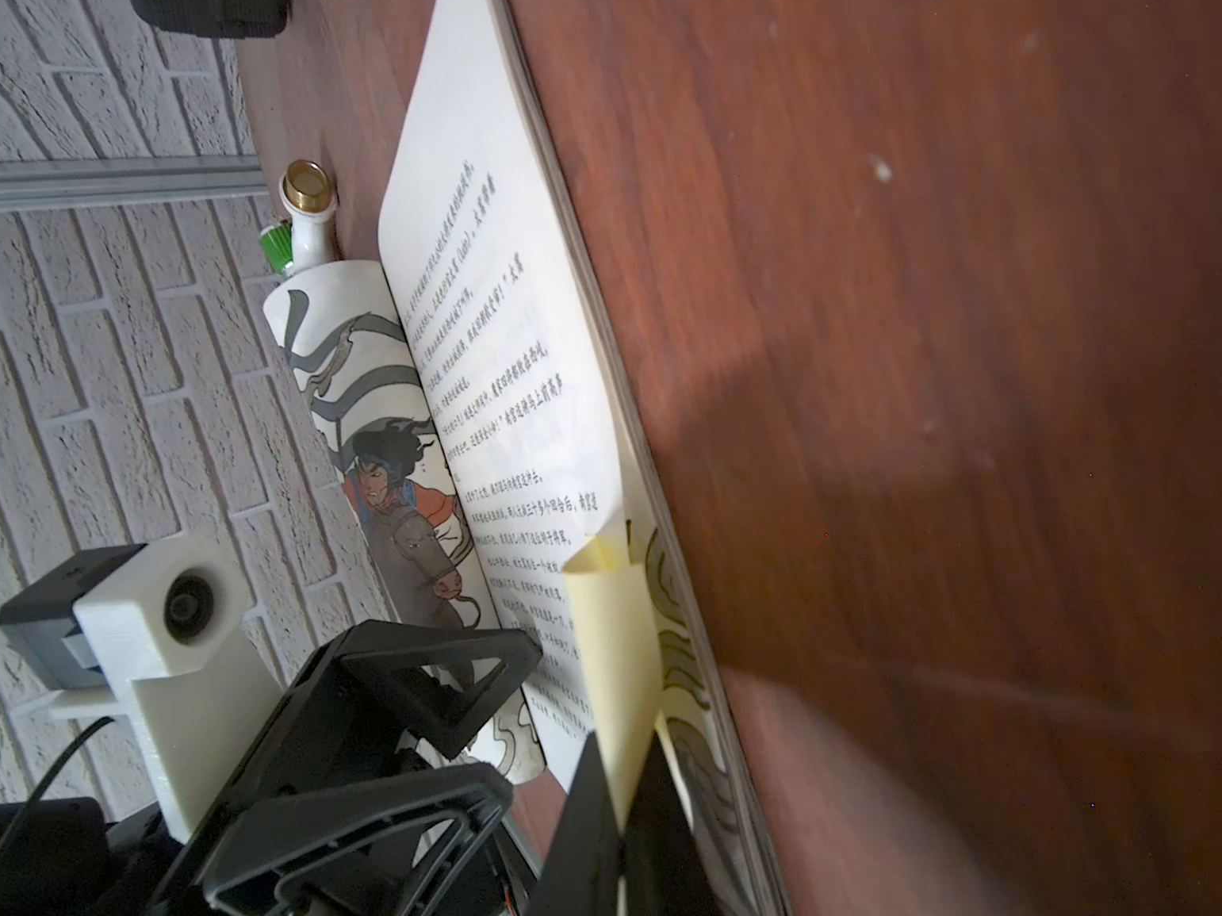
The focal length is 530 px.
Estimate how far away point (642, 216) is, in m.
0.086
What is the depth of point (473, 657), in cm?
21.5
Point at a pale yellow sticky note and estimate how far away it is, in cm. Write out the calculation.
Position in the image: (611, 688)
Endpoints: (587, 687), (662, 672)
Size in pixels = sqrt((662 - 587)^2 + (687 - 672)^2) = 76 px
Real size: about 1.2 cm
Distance = focal length * real size / size in pixels = 530 * 1.2 / 76 = 8.4 cm
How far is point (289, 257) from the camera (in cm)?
36.4
